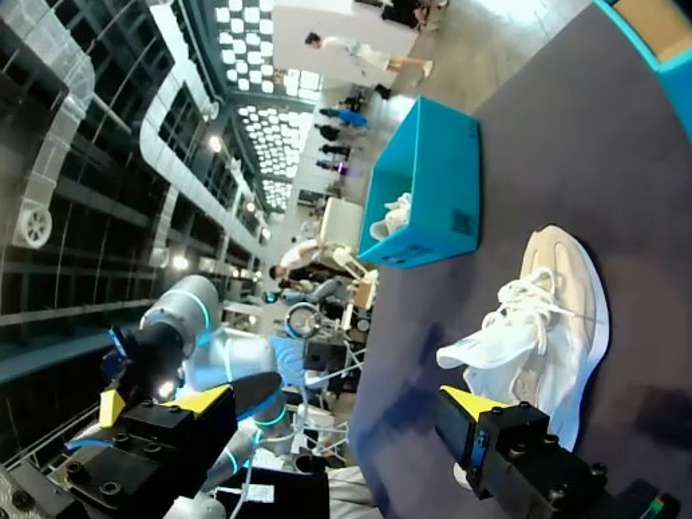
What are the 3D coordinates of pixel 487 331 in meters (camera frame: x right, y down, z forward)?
(0.121, 0.058, 0.212)

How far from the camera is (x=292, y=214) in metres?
7.12

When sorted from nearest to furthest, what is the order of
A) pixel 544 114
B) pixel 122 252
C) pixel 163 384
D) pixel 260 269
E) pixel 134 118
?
pixel 163 384 < pixel 544 114 < pixel 134 118 < pixel 122 252 < pixel 260 269

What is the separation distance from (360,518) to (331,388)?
2285mm

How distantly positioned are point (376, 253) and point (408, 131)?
0.31 metres

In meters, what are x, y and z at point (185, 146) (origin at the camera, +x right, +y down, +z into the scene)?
(-3.734, -2.784, 5.520)

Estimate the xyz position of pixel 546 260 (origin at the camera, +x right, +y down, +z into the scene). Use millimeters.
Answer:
(200, -5, 230)

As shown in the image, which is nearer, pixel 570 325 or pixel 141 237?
pixel 570 325

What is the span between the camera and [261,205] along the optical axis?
25.579ft

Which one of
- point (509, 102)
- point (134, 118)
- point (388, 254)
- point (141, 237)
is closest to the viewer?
point (509, 102)

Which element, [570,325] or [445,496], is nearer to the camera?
[570,325]

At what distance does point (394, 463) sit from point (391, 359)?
291mm

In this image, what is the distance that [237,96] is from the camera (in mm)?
6419

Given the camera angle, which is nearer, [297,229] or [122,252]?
[122,252]

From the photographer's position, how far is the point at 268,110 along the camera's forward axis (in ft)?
21.61

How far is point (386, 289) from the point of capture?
932 millimetres

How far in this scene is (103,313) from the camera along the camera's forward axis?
155.86 inches

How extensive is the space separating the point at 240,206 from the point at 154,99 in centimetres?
415.7

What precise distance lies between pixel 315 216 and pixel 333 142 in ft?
6.43

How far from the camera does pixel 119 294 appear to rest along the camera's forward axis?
4.45 meters

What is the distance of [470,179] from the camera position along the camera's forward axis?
0.48m

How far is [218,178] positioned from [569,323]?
27.372 ft

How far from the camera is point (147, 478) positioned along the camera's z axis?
0.127 feet
